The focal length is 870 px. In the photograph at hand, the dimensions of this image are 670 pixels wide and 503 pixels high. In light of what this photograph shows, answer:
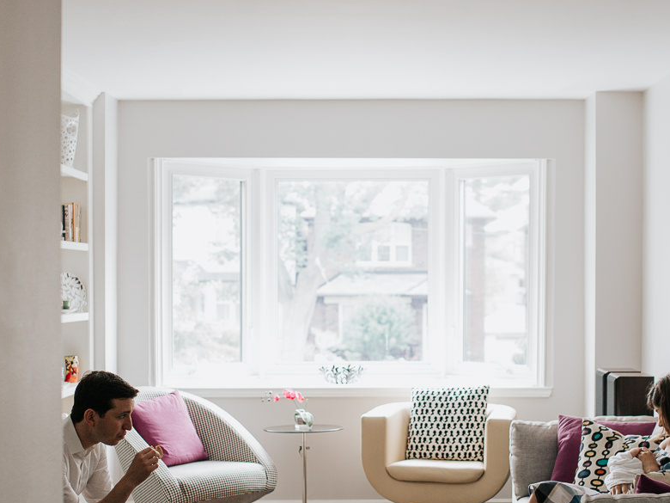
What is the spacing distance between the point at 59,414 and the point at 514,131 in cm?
425

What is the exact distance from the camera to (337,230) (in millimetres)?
5960

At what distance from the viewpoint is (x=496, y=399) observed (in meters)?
5.45

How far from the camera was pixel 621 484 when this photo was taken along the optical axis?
120 inches

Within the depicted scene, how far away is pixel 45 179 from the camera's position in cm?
167

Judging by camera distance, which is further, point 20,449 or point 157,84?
point 157,84

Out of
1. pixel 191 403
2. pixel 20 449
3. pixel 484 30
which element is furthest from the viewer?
pixel 191 403

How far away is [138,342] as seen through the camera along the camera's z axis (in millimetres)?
5598

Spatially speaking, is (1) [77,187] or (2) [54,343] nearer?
(2) [54,343]

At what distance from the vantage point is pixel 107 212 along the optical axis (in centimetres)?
549

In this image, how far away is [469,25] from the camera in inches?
153

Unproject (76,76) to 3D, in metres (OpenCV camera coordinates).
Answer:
(-1.41, -0.95, 4.99)

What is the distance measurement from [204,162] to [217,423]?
1.84m

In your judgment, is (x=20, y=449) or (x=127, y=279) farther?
(x=127, y=279)

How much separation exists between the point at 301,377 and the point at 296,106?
1.77m

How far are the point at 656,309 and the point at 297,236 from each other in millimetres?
2412

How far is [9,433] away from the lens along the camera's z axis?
1.49m

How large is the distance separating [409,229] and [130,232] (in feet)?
5.96

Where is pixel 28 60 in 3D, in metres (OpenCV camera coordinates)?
(-0.54, -0.33, 1.61)

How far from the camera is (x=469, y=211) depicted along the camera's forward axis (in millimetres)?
5813

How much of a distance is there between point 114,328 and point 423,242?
2.09m

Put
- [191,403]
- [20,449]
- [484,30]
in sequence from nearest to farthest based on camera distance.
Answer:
[20,449] < [484,30] < [191,403]

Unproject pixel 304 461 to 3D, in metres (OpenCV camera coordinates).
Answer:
(-0.18, 1.23, 5.02)
